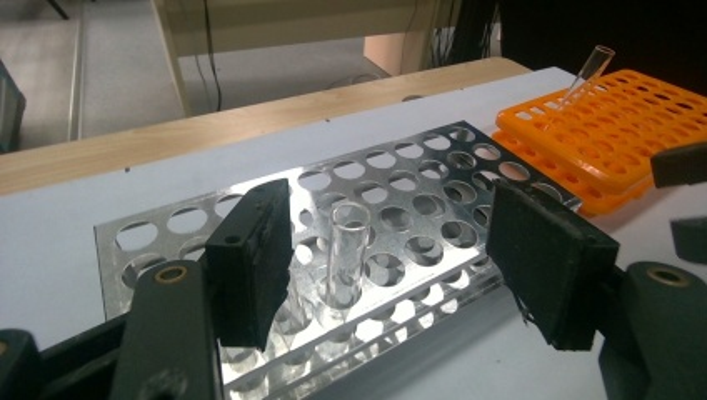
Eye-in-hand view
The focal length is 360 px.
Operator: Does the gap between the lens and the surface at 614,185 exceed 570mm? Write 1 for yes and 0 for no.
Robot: 0
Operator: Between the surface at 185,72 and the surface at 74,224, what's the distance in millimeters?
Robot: 1359mm
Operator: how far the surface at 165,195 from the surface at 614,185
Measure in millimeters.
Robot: 354mm
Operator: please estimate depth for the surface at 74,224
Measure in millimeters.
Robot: 269mm
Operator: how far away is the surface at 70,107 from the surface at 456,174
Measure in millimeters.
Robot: 2048mm
